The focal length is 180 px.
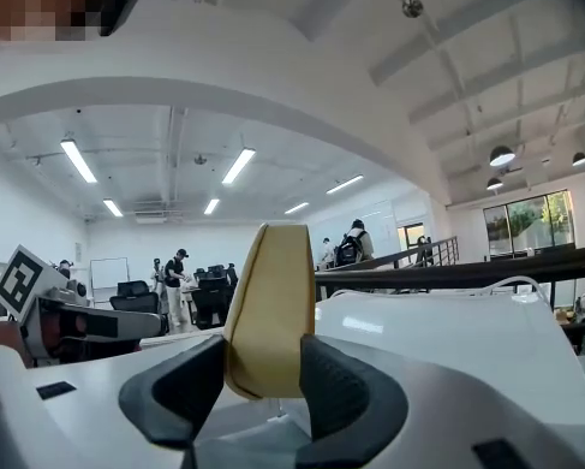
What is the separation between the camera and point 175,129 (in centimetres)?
239.8

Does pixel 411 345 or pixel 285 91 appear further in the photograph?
pixel 285 91

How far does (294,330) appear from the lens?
0.09 meters

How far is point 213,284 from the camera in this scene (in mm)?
1922

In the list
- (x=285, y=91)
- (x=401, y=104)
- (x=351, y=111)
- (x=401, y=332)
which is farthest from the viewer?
(x=401, y=104)

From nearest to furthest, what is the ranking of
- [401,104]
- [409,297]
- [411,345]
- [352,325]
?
[411,345] < [352,325] < [409,297] < [401,104]

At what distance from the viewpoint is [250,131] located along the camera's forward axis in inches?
127.09

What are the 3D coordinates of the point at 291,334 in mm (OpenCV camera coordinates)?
(0, 55, 91)

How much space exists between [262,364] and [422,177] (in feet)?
13.27

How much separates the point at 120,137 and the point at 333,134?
10.883 ft

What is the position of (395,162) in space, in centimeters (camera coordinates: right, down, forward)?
(142.0, -97.2, 229.0)

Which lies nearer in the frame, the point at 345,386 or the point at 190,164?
the point at 345,386

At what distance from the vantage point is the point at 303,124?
138.4 centimetres

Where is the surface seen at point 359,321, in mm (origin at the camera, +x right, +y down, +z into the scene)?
(114, 141, 277)

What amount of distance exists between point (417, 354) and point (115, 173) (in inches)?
197.84

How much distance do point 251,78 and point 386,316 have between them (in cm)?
146.8

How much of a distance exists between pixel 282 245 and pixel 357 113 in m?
2.28

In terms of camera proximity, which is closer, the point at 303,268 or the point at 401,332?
the point at 303,268

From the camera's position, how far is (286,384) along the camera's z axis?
8.7cm

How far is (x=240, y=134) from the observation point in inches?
127.55

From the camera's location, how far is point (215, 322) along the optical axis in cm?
194.6

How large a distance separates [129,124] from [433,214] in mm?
6467

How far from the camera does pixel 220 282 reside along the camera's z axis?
6.480 ft
